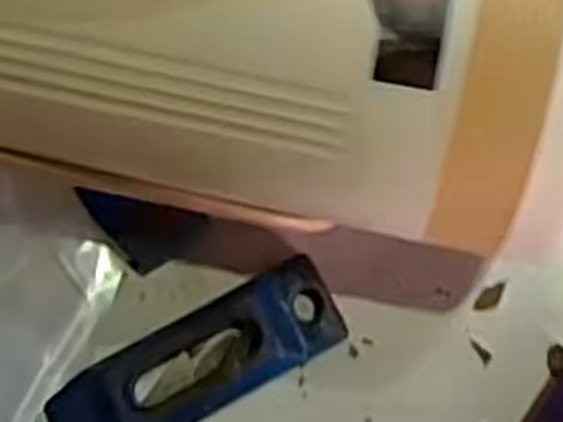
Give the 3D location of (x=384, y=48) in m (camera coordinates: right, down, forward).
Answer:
(0.033, -0.052, 0.324)

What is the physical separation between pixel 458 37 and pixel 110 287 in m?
0.240

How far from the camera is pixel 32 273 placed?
0.496 meters

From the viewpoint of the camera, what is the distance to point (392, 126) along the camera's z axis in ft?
1.099

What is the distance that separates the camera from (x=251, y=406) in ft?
1.568

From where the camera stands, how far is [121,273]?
1.630ft

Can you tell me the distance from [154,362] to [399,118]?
0.199 meters

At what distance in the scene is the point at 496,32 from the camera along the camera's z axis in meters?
0.318

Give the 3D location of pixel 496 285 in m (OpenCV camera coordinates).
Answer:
(0.102, 0.036, 0.479)

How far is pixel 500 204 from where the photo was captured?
0.345 m

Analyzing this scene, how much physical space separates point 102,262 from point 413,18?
232mm

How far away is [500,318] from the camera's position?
475mm

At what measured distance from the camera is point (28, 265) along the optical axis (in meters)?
0.496

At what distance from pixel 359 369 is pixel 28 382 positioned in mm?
152

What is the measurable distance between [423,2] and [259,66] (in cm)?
6.2

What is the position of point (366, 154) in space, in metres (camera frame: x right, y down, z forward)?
(0.029, -0.019, 0.345)

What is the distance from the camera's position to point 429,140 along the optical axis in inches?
13.18
